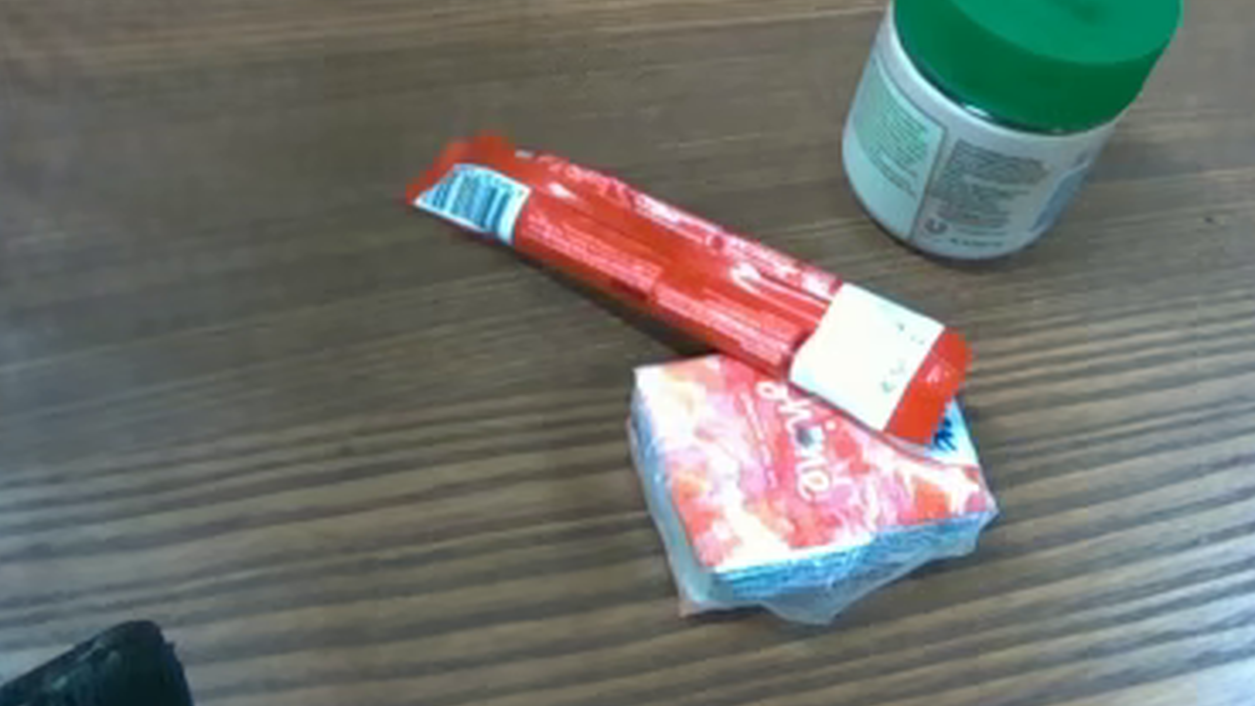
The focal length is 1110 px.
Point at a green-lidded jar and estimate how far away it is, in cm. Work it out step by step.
Pixel: (1028, 25)
Edge pixels: (891, 3), (1109, 131)
Apparent size = sqrt((1109 - 891)^2 + (131 - 3)^2) = 253 px
Physical size ≈ 6.1 cm
Depth = focal length * physical size / apparent size = 1110 * 6.1 / 253 = 26.8 cm
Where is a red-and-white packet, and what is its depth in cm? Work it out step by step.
Pixel: (816, 332)
Edge pixels: (665, 323), (713, 225)
Apparent size = sqrt((713 - 665)^2 + (323 - 225)^2) = 109 px
Physical size ≈ 2.6 cm
Depth = focal length * physical size / apparent size = 1110 * 2.6 / 109 = 26.5 cm
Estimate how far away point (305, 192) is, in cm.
29.1
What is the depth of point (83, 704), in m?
0.080
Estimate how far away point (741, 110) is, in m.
0.334
